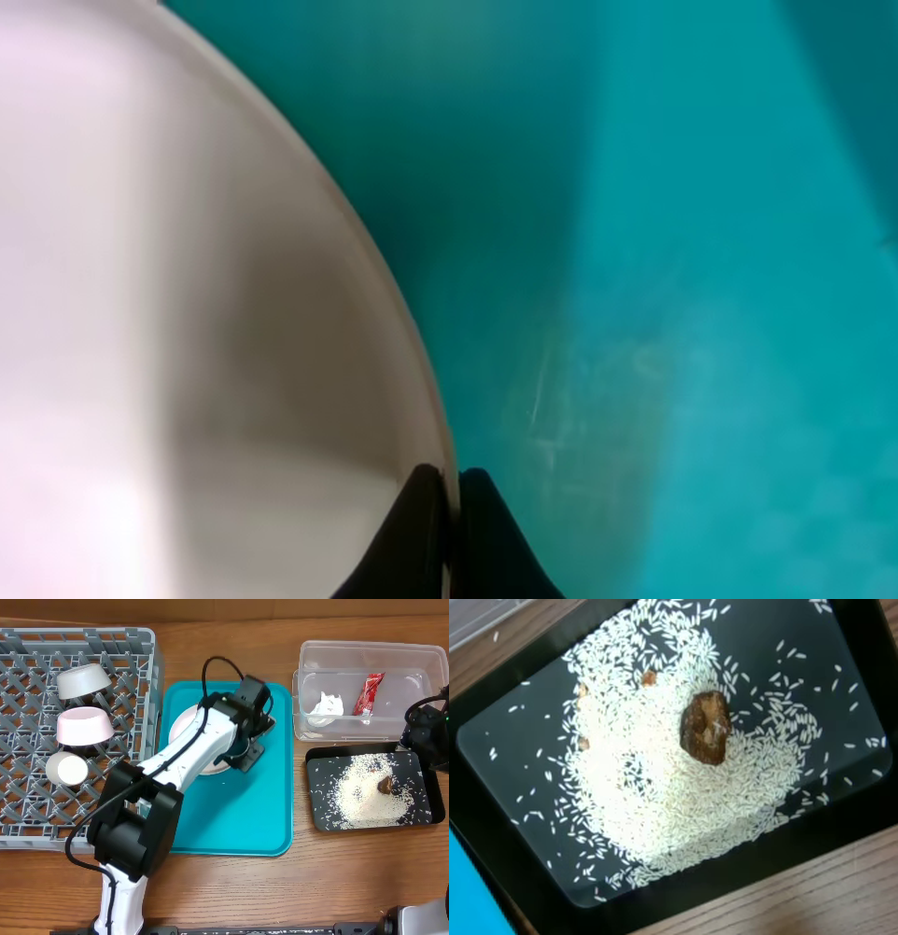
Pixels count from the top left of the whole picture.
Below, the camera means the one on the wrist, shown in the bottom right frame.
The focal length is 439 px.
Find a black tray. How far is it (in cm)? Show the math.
Position in the image: (892, 783)
Edges: (454, 826), (895, 645)
Size in pixels = √((895 − 454)² + (826 − 645)²) = 477 px
True size ≈ 27.6 cm
Distance = focal length × true size ÷ size in pixels = 439 × 27.6 ÷ 477 = 25.4 cm
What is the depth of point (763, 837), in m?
0.30
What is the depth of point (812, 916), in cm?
32.0
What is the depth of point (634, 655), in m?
0.26
